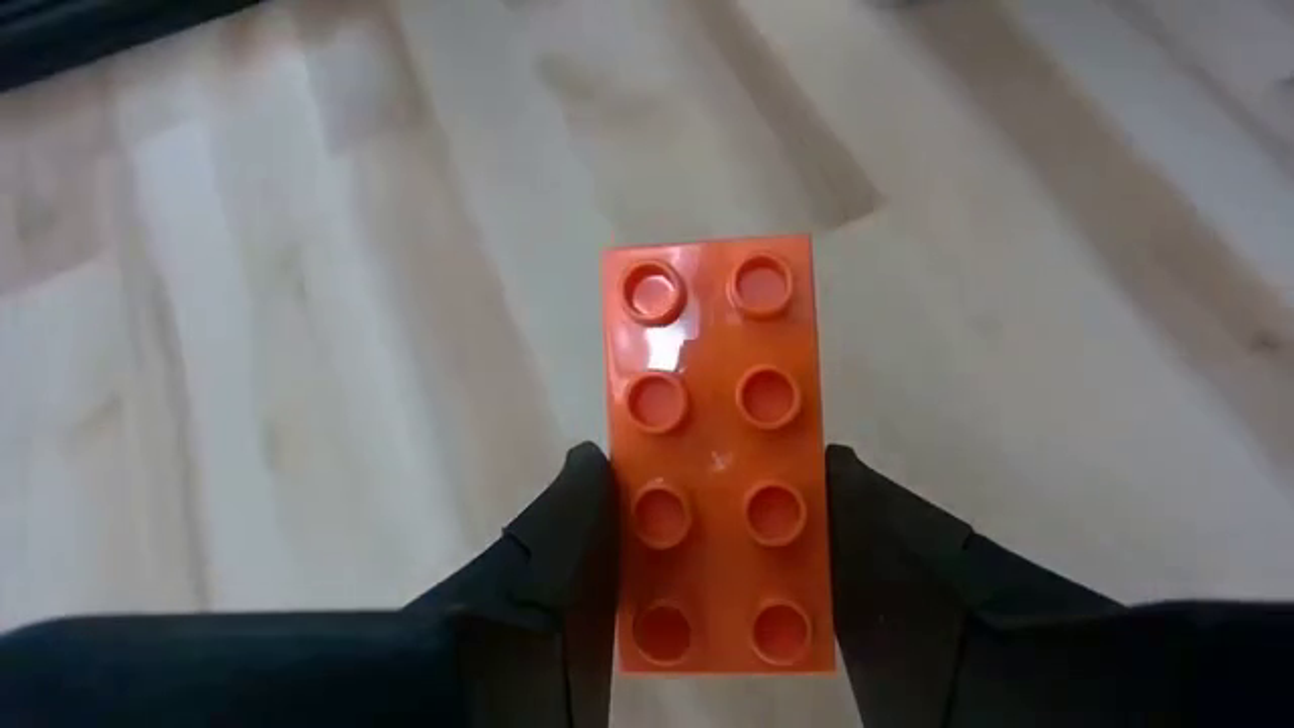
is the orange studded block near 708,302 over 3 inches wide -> no
